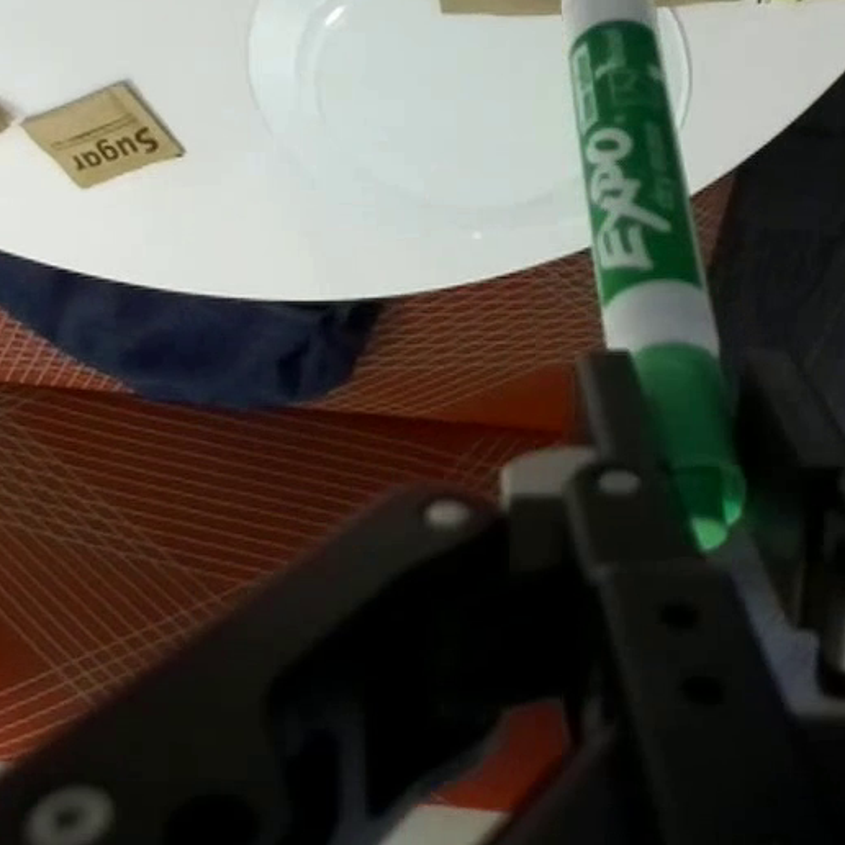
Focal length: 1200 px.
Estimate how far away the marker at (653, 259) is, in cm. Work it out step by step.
Physical size ≈ 1.6 cm
Endpoints: (594, 271), (697, 251)
Size in pixels = √((697 - 594)² + (271 - 251)²) = 105 px
Depth = focal length × physical size / size in pixels = 1200 × 1.6 / 105 = 18.3 cm
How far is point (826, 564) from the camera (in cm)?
12.9
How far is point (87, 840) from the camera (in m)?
0.080
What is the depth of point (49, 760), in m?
0.088
